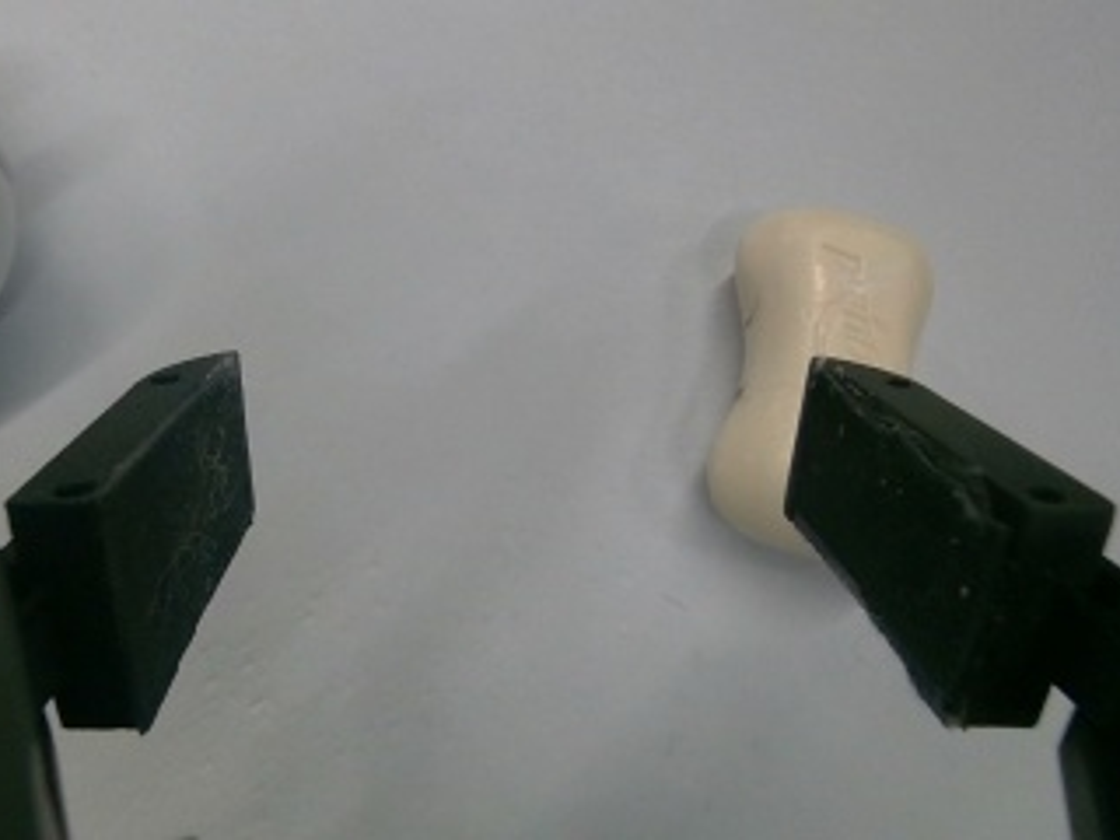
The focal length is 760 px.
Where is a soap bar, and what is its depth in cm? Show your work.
Position in the image: (831, 267)
Edge pixels: (754, 537), (853, 216)
Size in pixels = √((853 − 754)² + (537 − 216)²) = 336 px
Actual size ≈ 8.7 cm
Depth = focal length × actual size / size in pixels = 760 × 8.7 / 336 = 19.7 cm
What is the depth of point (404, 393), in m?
0.204
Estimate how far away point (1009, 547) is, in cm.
7.0
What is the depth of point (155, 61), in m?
0.240
